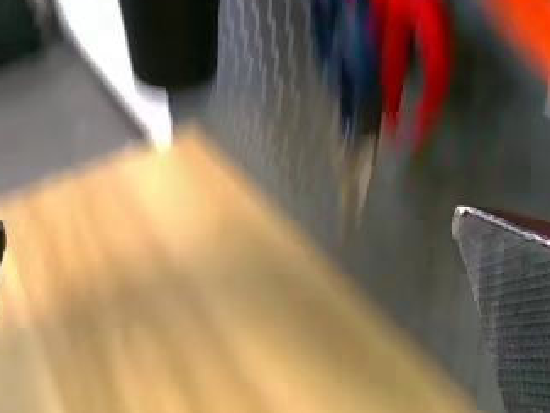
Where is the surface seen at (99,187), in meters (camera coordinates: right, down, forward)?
(-0.185, -0.021, 0.684)

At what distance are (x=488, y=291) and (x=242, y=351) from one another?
40.6 cm

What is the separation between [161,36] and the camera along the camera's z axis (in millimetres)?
413

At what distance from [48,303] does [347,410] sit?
0.26 meters

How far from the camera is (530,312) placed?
0.09 m

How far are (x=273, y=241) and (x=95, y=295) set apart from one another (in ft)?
0.52

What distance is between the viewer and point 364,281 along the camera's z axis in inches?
20.10

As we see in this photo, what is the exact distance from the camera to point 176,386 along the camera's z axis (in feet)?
1.54

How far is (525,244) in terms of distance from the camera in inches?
3.57

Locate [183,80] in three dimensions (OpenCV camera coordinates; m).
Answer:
(-0.062, -0.085, 0.442)

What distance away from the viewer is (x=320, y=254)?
0.56 m

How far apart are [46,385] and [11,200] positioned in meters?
0.27

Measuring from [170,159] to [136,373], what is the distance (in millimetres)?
285

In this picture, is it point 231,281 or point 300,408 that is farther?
point 231,281

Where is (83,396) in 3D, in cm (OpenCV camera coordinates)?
(-13.8, 13.8, 46.8)

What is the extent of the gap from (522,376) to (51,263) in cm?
55.5

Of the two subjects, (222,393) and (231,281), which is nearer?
(222,393)

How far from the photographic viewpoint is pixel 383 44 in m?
0.30

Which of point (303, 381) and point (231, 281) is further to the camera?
point (231, 281)

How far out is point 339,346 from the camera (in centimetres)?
48.8

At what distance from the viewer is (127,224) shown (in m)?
0.63
